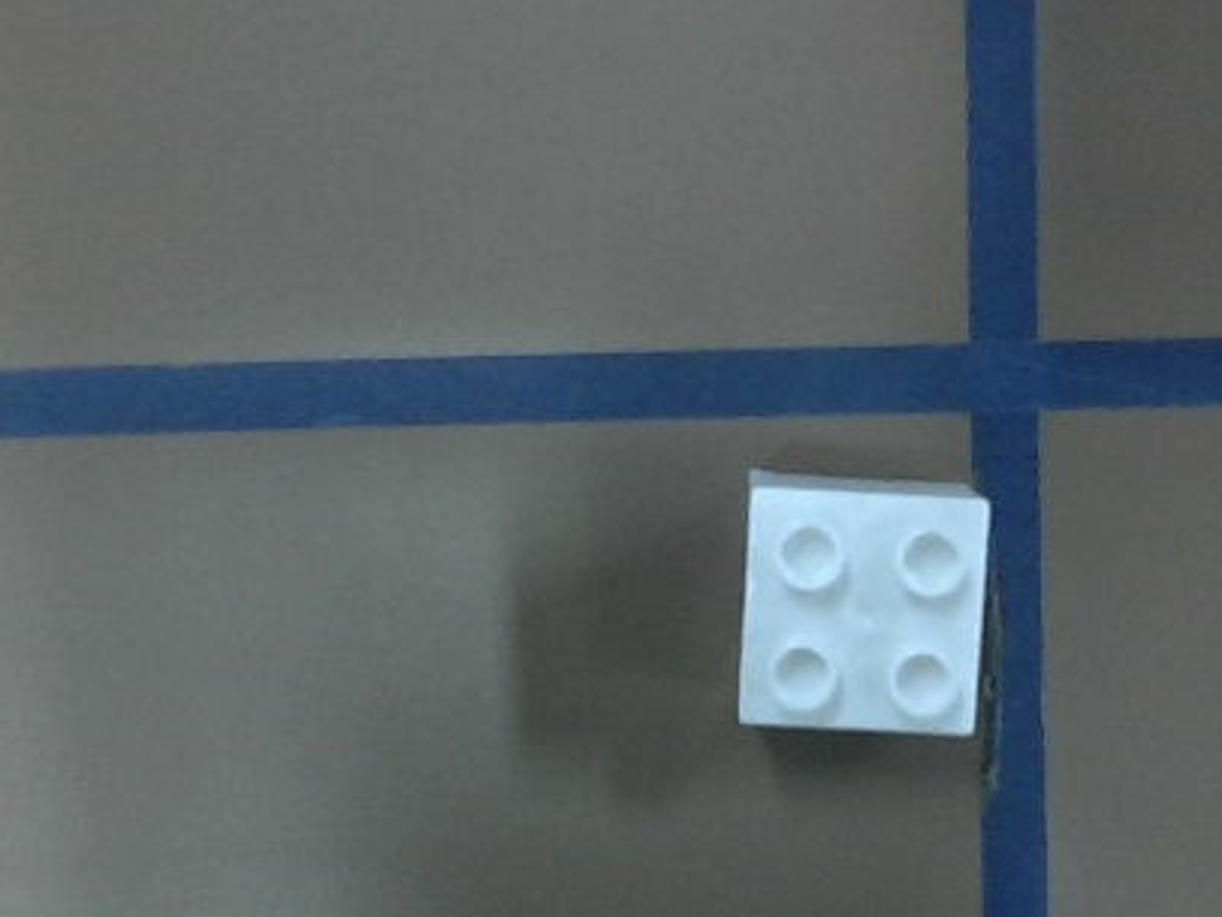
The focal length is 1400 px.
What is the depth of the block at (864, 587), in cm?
18.1
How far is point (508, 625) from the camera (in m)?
0.205
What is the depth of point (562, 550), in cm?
20.4
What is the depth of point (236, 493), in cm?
20.3
